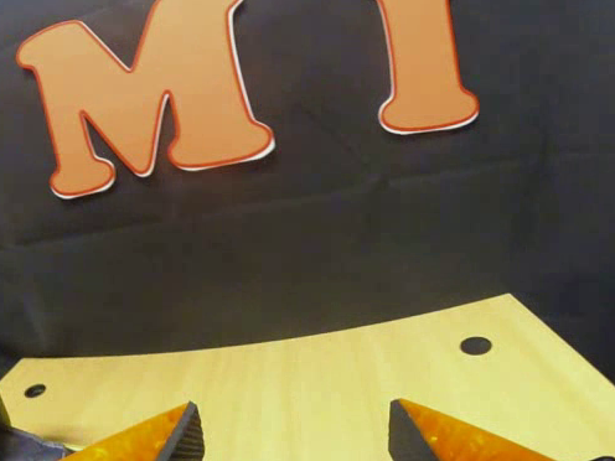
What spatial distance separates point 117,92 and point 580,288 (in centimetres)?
95.2

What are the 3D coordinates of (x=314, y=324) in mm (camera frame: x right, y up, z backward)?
(14, -193, -714)

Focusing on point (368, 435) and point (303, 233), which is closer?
point (368, 435)

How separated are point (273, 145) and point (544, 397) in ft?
1.825

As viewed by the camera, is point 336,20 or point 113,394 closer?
point 336,20

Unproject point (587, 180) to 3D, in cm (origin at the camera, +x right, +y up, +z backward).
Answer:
(52.9, 10.8, -61.7)

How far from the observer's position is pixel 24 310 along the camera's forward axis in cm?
65.1

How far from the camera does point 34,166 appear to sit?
520 millimetres

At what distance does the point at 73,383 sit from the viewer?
2.050 feet

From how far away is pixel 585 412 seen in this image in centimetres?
37.9

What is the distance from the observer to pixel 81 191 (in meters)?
0.549

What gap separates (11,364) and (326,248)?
0.796 meters

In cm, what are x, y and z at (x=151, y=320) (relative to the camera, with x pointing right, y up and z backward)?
(-28.4, -18.8, -68.2)

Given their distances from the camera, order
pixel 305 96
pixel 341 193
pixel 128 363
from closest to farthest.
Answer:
pixel 305 96 → pixel 341 193 → pixel 128 363

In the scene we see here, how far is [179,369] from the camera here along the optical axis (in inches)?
25.70

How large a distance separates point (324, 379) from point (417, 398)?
151 mm

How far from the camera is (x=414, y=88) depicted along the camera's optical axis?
525 mm

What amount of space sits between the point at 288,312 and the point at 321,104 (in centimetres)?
40.2

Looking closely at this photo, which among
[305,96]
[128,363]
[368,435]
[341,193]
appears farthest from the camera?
[128,363]

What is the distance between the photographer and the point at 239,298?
672mm

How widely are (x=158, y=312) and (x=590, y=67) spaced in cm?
92.6

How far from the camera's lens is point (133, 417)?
1.720ft
